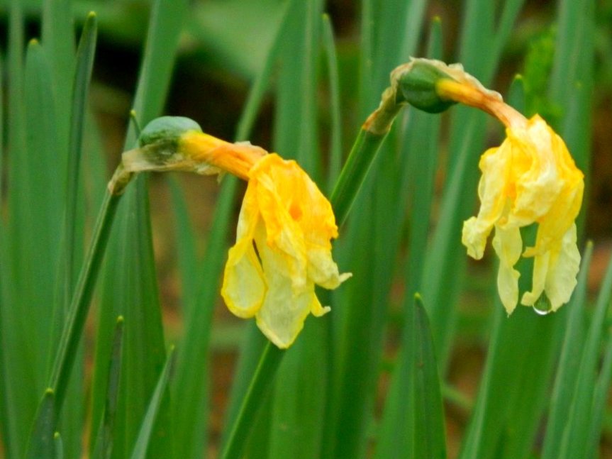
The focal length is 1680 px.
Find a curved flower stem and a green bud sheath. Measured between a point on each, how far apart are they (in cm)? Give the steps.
Curved flower stem: pixel (81, 299), depth ≈ 38.3 cm
Green bud sheath: pixel (423, 88), depth ≈ 36.2 cm
Difference in the image plane ≈ 9.0 cm
Depth difference = 38.3 - 36.2 = 2.1 cm
Straight-line distance = sqrt(difference in the image plane^2 + depth difference^2) = sqrt(9.0^2 + 2.1^2) = 9.2 cm
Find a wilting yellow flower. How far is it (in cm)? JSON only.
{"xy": [263, 223], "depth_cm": 35.2}
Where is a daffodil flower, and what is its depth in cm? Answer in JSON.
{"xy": [508, 183], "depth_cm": 34.8}
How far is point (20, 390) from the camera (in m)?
0.494
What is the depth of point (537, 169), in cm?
34.5
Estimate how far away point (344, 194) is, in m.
0.383
